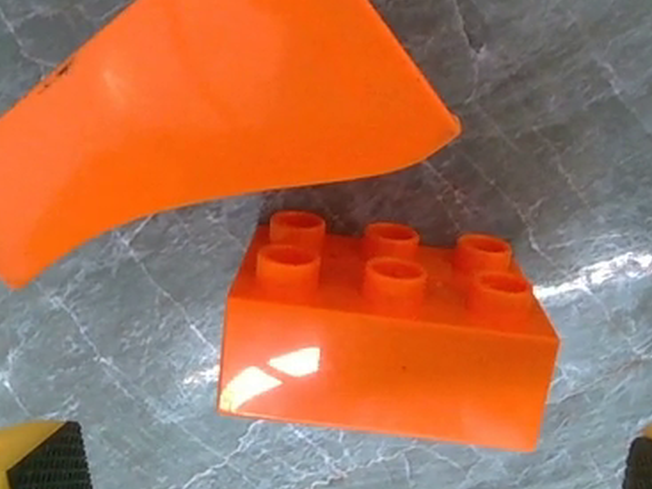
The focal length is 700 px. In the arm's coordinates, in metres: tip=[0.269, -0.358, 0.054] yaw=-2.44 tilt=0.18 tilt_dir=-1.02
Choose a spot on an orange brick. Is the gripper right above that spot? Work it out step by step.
Orange brick: pixel (391, 329)
Going straight down, the gripper lands at: (354, 417)
Gap right in the image ≈ 0.005 m
Gap up in the image ≈ 0.014 m
Image right, in the arm's axes = (cos(yaw), sin(yaw)) = (cos(-2.44), sin(-2.44)) = (-0.764, -0.645)
Image up, in the arm's axes = (-sin(yaw), cos(yaw)) = (0.645, -0.764)
Move = gap right × image right + gap up × image up = 0.005 × (-0.764, -0.645) + 0.014 × (0.645, -0.764) = (0.005, -0.014) m
Target = tip + move = (0.269, -0.358) + (0.005, -0.014) = (0.274, -0.372) m
Length of the move = √(0.005² + (-0.014)²) = 0.015 m
Lined up (within 0.02 m)? 0.015 < 0.02, so yes
